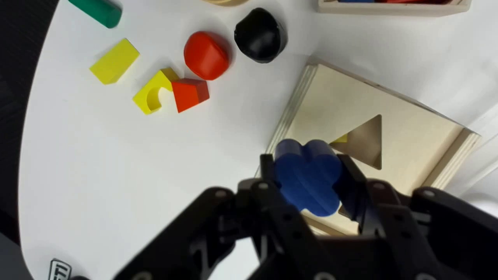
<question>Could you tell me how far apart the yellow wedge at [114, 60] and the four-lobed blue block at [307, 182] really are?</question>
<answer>34.6 cm.</answer>
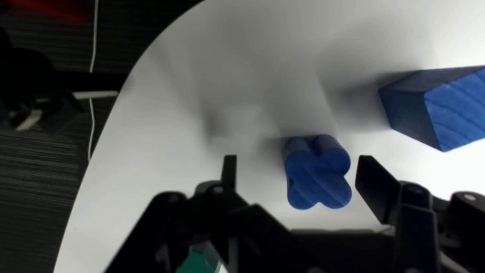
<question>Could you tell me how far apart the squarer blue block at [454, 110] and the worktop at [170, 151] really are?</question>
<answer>17.6 cm.</answer>
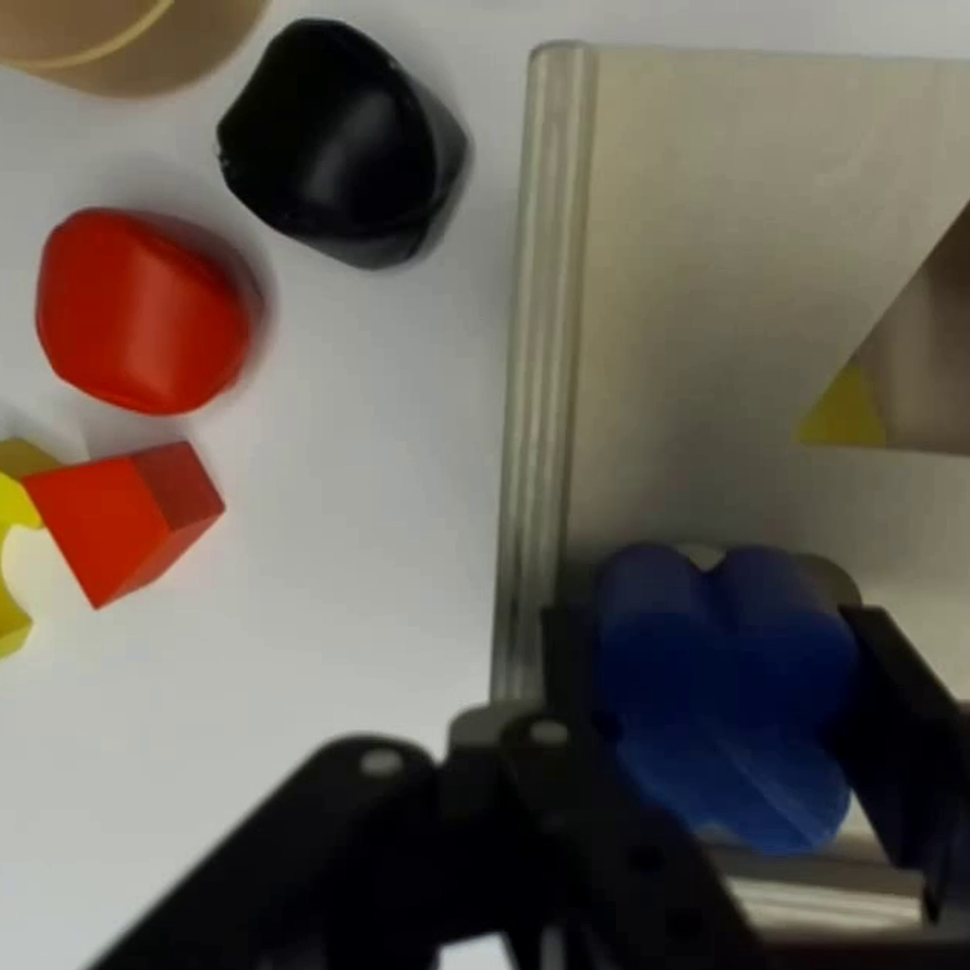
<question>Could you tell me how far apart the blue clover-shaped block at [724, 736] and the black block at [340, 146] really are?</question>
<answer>17.9 cm.</answer>
